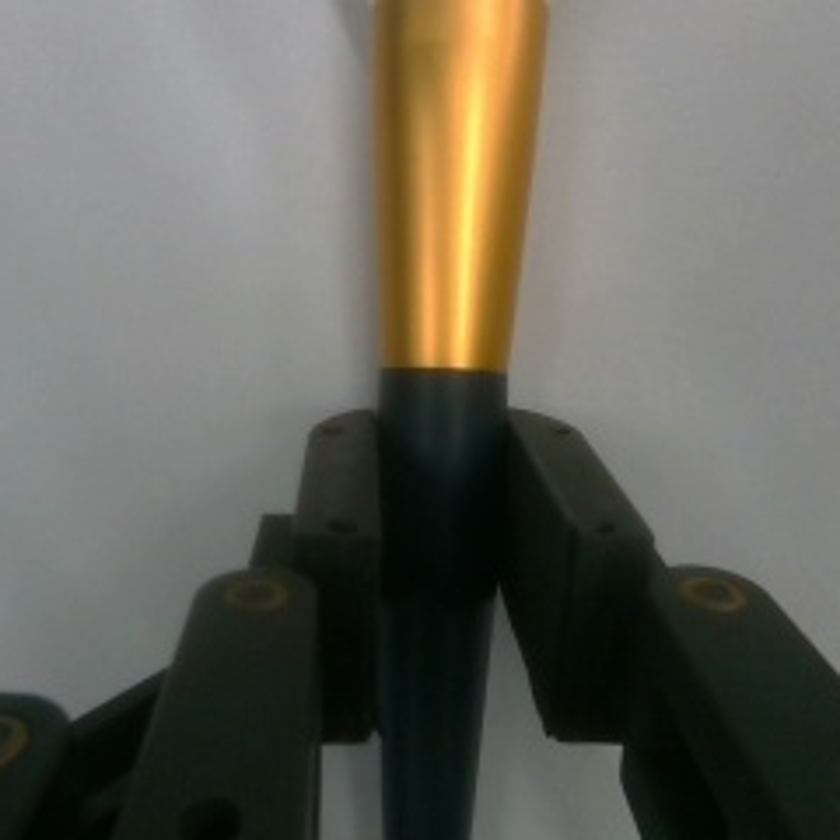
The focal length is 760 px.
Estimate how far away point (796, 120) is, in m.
0.112
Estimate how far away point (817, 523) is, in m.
0.117
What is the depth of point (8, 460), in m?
0.117
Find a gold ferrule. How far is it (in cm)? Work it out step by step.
Pixel: (456, 61)
Opposite edges: (379, 185), (530, 185)
Span in pixels = 530 - 379 = 151 px
Real span ~ 1.6 cm
Depth = focal length * real span / span in pixels = 760 * 1.6 / 151 = 8.1 cm
